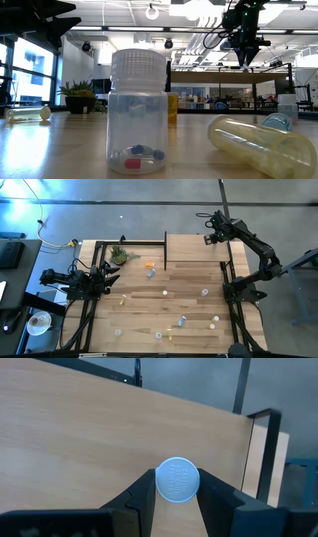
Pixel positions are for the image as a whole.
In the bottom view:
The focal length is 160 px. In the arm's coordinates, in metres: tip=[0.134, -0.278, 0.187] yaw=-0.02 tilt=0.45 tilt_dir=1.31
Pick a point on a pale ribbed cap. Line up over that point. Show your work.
Pale ribbed cap: at (177, 479)
Spot straight below the gripper: (177, 475)
Error right in the picture ≈ -0.004 m
Error up in the picture ≈ -0.001 m
Picture right, in the arm's axes = (cos(yaw), sin(yaw)) = (cos(-0.02), sin(-0.02)) = (1.000, -0.020)
Picture up, in the arm's axes = (-sin(yaw), cos(yaw)) = (0.020, 1.000)
Move = error right × picture right + error up × picture up = -0.004 × (1.000, -0.020) + (-0.001) × (0.020, 1.000) = (-0.004, -0.001) m
New position = tip + move = (0.134, -0.278) + (-0.004, -0.001) = (0.130, -0.279) m
Distance to move = √((-0.004)² + (-0.001)²) = 0.004 m
Lined up already (within 0.02 m)? 0.004 < 0.02, so yes
